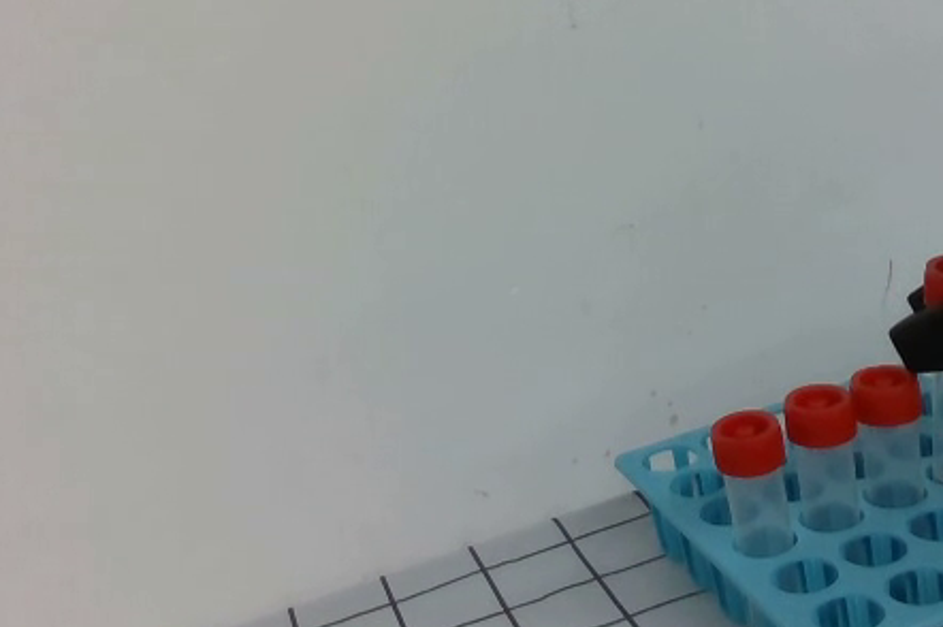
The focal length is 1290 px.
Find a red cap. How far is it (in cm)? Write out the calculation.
Position in the image: (749, 440)
Endpoints: (712, 448), (784, 439)
Apparent span = √((784 - 712)² + (448 - 439)²) = 73 px
Physical span ≈ 2.8 cm
Depth = focal length × physical span / apparent span = 1290 × 2.8 / 73 = 49.5 cm
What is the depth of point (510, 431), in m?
0.651
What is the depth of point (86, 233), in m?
0.557
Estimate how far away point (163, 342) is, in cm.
57.9
